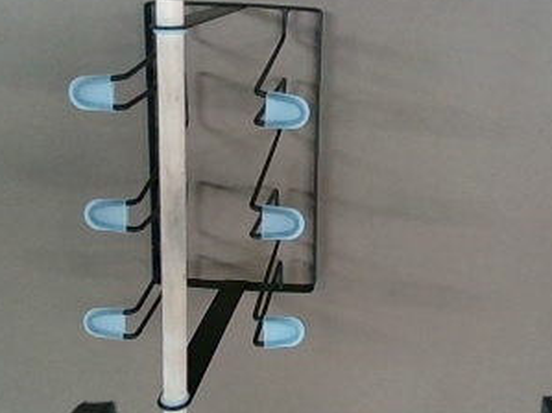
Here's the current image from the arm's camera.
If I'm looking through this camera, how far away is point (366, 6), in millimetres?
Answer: Point (366, 6) is at a depth of 516 millimetres.
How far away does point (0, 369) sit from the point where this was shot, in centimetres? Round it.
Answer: From where the picture was taken, point (0, 369) is about 67 centimetres away.
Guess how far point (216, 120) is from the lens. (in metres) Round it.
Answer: Looking through the camera, point (216, 120) is about 0.56 metres away.
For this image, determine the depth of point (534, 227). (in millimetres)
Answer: Seen from the camera, point (534, 227) lies at a depth of 553 millimetres.
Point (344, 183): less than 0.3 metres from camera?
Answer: No
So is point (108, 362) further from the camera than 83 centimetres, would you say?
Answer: No
